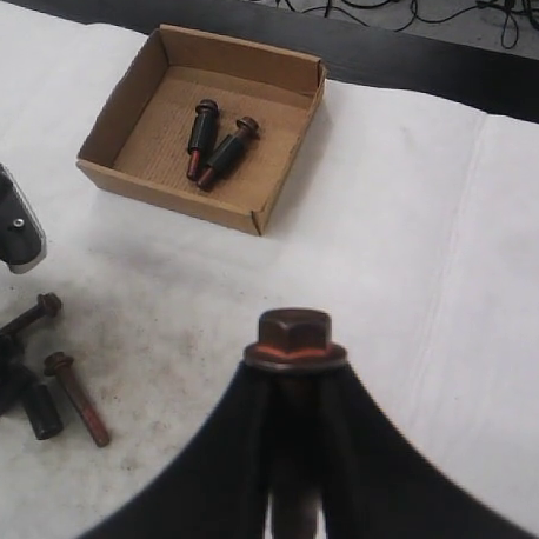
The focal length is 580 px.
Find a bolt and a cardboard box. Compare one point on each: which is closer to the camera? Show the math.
Bolt: at (294, 339), depth ~ 11.2 cm
Cardboard box: at (171, 197), depth ~ 44.3 cm
Compare the depths: 11.2 < 44.3
Answer: bolt
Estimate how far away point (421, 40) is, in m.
0.53
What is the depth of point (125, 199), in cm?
48.2
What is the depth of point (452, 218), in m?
0.45
